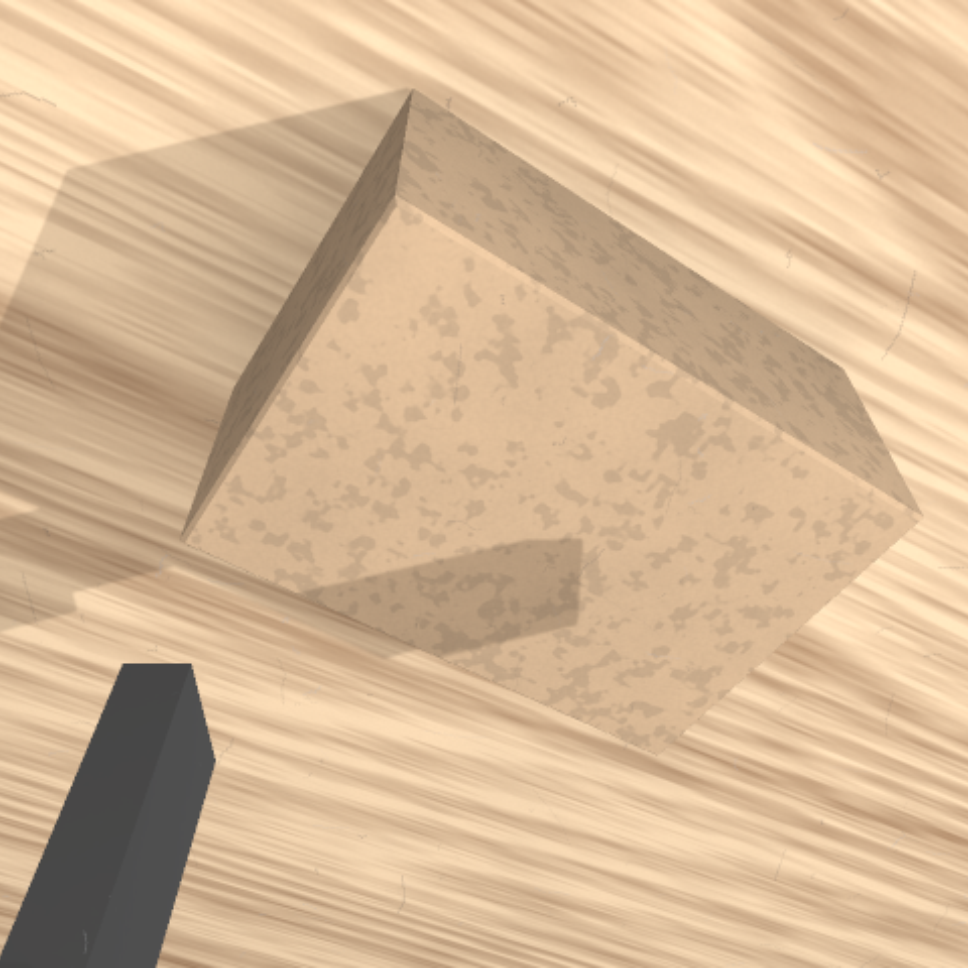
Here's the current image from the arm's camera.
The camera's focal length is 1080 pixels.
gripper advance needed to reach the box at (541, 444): 4.1 cm
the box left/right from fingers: 0.6 cm left
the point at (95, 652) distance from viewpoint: 24.8 cm
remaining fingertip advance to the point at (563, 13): 8.9 cm
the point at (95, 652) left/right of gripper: left
